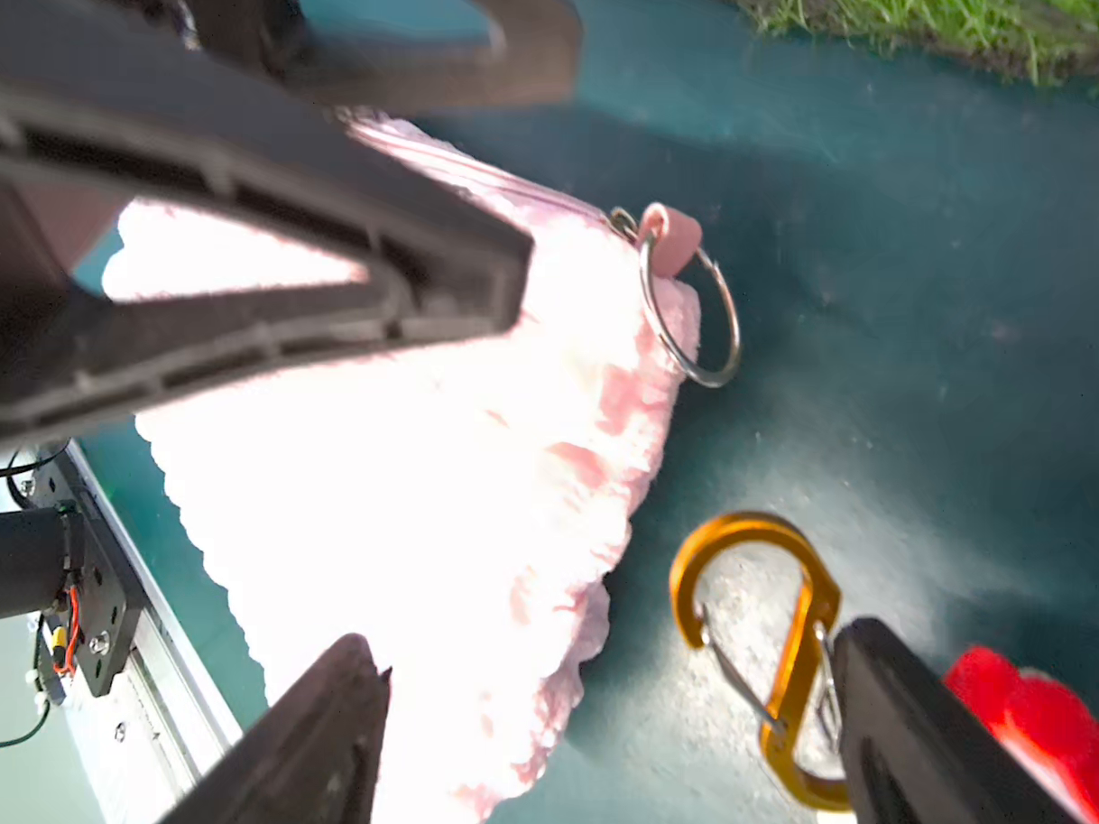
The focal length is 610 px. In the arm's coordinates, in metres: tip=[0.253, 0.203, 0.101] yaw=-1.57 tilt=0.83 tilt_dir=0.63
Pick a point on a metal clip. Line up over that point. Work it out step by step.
Metal clip: at (820, 791)
Going straight down, the gripper lands at: (768, 575)
Gap right in the picture ≈ 0.015 m
Gap up in the picture ≈ -0.043 m
Picture right, in the arm's axes = (cos(yaw), sin(yaw)) = (cos(-1.57), sin(-1.57)) = (0.001, -1.000)
Picture up, in the arm's axes = (-sin(yaw), cos(yaw)) = (1.000, 0.001)
Move = gap right * picture right + gap up * picture up = 0.015 * (0.001, -1.000) + (-0.043) * (1.000, 0.001) = (-0.043, -0.015) m
Target = tip + move = (0.253, 0.203) + (-0.043, -0.015) = (0.210, 0.188) m
Distance to move = sqrt((-0.043)^2 + (-0.015)^2) = 0.046 m
Lined up already (within 0.02 m)? 0.046 >= 0.02, so no
